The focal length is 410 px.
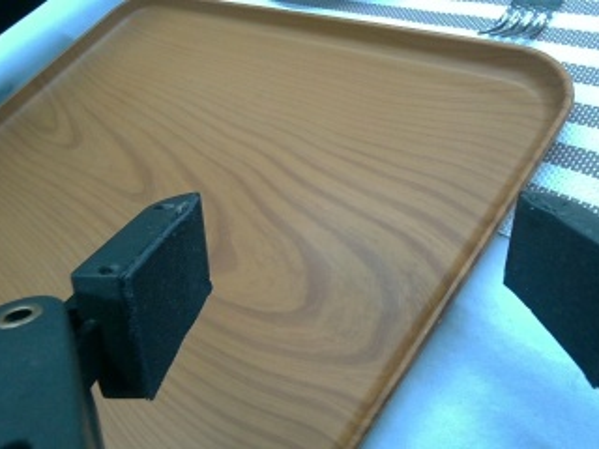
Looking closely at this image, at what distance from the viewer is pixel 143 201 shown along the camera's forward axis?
225 millimetres

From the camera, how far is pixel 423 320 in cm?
13.4

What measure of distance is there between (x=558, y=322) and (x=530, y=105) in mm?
115

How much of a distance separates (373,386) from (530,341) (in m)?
0.051

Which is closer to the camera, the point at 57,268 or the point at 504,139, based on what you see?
the point at 504,139

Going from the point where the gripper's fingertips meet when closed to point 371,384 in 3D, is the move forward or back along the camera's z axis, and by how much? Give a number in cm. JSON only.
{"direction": "forward", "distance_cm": 1.9}

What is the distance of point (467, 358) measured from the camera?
0.412 feet

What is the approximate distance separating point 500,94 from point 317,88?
0.095 meters

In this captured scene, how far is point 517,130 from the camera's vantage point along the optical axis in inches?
6.31

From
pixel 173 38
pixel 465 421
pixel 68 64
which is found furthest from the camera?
pixel 68 64

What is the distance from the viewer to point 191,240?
0.315 ft

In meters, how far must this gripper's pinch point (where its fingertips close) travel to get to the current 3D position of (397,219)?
0.054

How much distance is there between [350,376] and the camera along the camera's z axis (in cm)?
13.4

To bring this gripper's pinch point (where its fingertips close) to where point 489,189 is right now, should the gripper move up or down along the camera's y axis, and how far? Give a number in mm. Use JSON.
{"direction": "up", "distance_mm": 20}

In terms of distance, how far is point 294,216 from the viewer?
18.0cm

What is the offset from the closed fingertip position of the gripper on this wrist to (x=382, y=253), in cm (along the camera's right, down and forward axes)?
(1.5, 0.5, 4.3)

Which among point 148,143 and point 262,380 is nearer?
point 262,380

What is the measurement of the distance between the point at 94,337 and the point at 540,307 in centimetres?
9.2

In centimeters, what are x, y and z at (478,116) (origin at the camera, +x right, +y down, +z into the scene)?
(7.8, -4.7, 17.1)

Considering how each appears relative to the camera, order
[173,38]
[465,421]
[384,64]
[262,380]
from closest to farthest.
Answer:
[465,421]
[262,380]
[384,64]
[173,38]

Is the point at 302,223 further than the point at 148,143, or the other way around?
the point at 148,143

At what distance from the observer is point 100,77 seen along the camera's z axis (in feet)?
1.073

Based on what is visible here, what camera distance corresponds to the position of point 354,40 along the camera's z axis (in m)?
0.230

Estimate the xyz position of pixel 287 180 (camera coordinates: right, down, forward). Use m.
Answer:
(-0.005, -0.021, 0.193)

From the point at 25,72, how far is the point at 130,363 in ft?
1.418

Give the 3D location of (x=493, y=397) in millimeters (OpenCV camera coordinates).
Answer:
(58, 52, 117)
